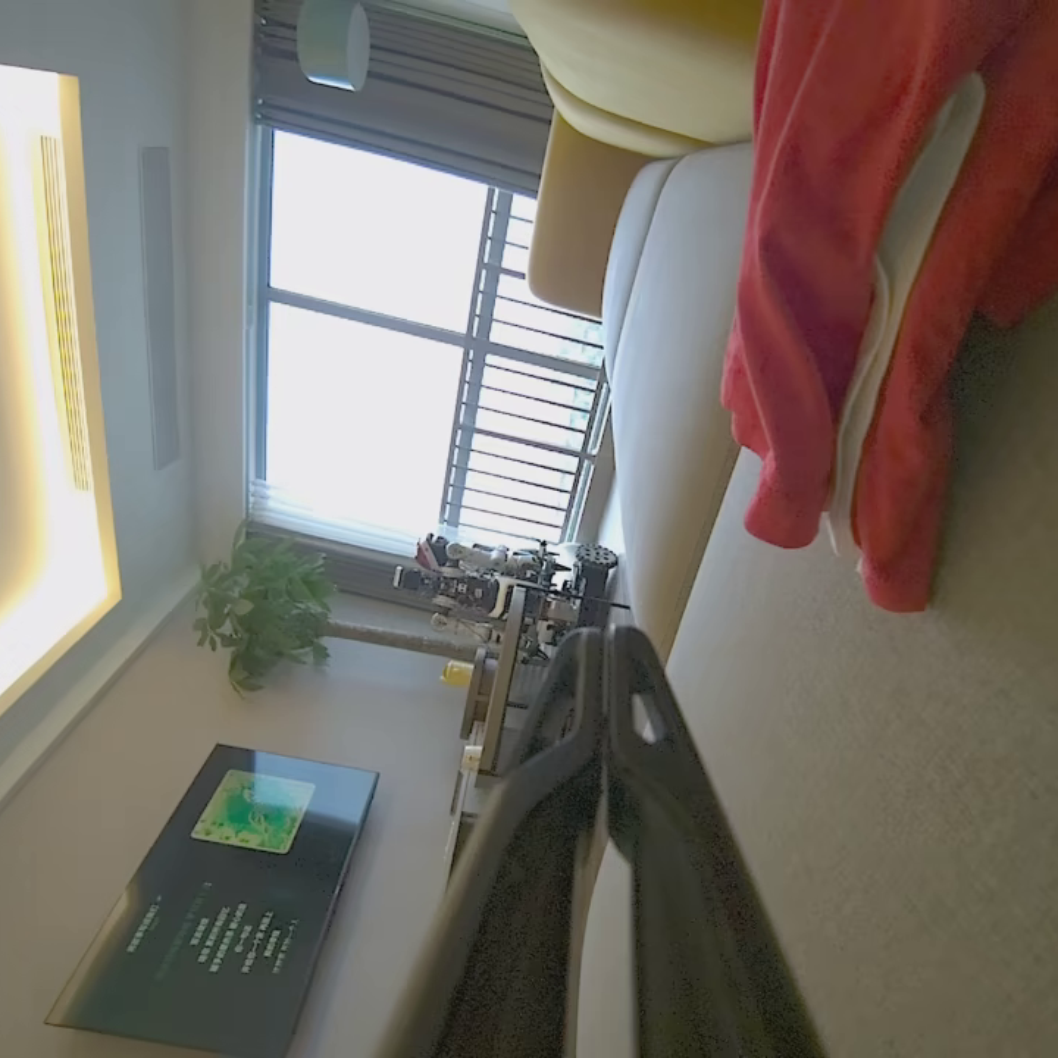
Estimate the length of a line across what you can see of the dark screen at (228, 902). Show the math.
Actual span ≈ 75.9 cm
Edge pixels: (136, 872), (324, 935)
Apparent span = √((324 − 136)² + (935 − 872)²) = 198 px
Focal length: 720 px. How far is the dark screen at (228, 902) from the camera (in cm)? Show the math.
Distance from the camera = focal length × actual span / apparent span = 720 × 75.9 / 198 = 276.0 cm
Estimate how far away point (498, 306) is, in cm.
401.9
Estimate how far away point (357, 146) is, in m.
3.529
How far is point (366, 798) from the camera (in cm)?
320.6
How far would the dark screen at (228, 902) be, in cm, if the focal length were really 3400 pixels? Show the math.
Distance from the camera = focal length × actual span / apparent span = 3400 × 75.9 / 198 = 1303.3 cm
